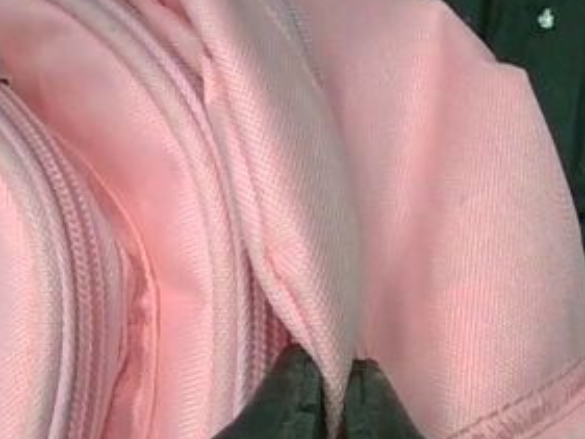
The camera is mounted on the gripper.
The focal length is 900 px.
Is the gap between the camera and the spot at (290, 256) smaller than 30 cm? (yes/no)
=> yes
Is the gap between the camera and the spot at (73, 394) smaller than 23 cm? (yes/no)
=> yes
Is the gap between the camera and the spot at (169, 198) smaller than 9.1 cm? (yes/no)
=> no
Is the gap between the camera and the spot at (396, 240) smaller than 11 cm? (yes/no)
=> no
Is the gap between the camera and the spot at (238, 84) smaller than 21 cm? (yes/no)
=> yes
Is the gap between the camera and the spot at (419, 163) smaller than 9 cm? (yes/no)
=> no
